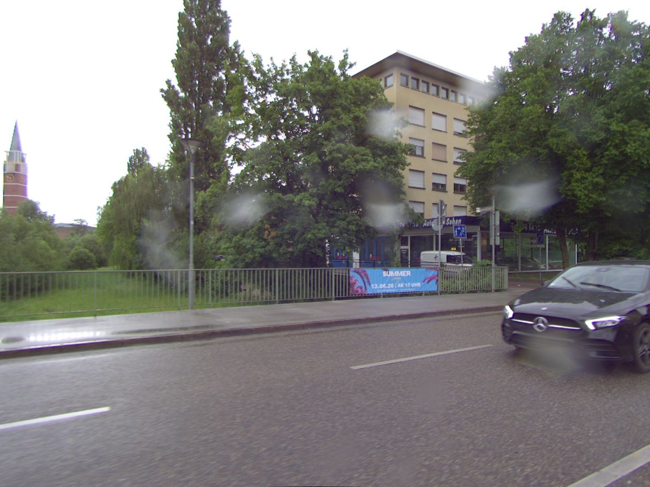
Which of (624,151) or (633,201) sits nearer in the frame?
(624,151)

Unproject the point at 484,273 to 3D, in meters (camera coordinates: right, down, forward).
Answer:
(7.31, 1.34, 18.56)

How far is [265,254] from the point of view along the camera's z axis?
19.9m

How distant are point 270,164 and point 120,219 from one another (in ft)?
110

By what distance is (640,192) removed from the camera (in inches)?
802

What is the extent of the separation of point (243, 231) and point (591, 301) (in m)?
18.1

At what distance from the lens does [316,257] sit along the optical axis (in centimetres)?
2618

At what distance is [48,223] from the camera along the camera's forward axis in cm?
6122

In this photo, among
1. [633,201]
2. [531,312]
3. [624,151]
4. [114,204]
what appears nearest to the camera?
[531,312]

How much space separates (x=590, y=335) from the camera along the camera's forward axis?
5.61 meters

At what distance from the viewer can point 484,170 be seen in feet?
87.4

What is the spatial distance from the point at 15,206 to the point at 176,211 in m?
34.6

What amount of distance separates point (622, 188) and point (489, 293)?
11.7 m

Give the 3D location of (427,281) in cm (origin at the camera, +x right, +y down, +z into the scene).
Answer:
(378, 136, 1493)

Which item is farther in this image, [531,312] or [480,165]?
[480,165]

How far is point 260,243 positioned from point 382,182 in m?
7.16

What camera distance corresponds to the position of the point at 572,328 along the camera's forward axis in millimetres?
5711

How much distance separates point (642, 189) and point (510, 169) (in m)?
6.24

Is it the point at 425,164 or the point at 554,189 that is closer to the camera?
the point at 554,189

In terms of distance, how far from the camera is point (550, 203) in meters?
25.3

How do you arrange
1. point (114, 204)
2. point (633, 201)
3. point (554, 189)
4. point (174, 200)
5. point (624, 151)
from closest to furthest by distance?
point (624, 151), point (633, 201), point (554, 189), point (114, 204), point (174, 200)

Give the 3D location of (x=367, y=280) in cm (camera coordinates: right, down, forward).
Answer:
(140, 119, 1344)

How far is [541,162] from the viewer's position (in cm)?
2296
